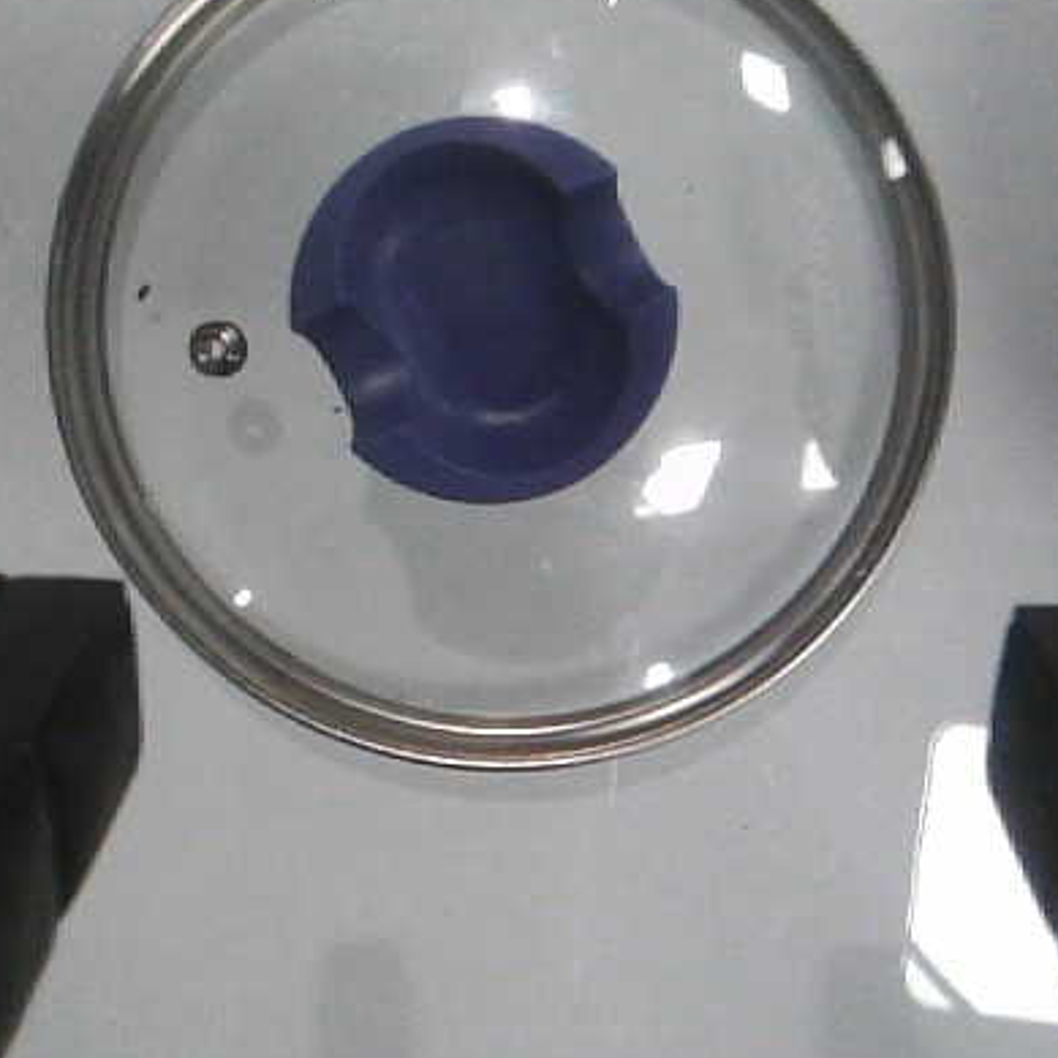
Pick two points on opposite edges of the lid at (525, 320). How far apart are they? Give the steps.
Real size ≈ 17.4 cm
Edge pixels: (50, 320), (947, 320)
Size in the image = 947 - 50 = 897 px
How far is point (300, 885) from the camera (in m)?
0.26
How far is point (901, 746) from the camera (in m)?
0.26
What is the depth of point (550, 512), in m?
0.26
